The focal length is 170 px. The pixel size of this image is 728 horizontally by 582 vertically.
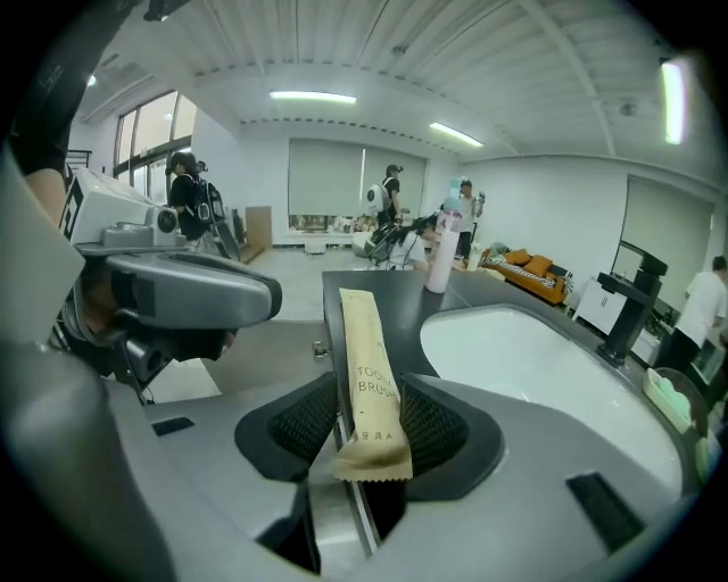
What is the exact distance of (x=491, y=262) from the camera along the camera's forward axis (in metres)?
2.90

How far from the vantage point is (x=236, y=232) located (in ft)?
10.14

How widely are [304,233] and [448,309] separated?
4119 mm

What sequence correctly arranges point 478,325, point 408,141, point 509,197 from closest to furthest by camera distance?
point 478,325
point 509,197
point 408,141

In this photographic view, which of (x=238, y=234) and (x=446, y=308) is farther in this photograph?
(x=238, y=234)

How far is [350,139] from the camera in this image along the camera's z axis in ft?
10.24

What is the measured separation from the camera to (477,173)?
3.36 metres

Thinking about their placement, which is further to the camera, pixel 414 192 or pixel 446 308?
pixel 414 192

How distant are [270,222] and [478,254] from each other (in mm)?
3912

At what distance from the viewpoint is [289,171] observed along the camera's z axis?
320.1 centimetres

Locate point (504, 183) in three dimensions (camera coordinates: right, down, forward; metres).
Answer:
(3.159, -2.360, 2.785)

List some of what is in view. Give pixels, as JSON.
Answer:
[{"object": "packet", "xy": [367, 374]}]

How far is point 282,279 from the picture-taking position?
2281 millimetres

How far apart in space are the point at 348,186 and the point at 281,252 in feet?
7.22

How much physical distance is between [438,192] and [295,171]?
367.6 cm

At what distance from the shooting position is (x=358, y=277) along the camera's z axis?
1.021ft

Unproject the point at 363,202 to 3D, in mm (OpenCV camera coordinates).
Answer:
(31, -2160, 3988)

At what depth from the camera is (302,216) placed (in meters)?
3.76
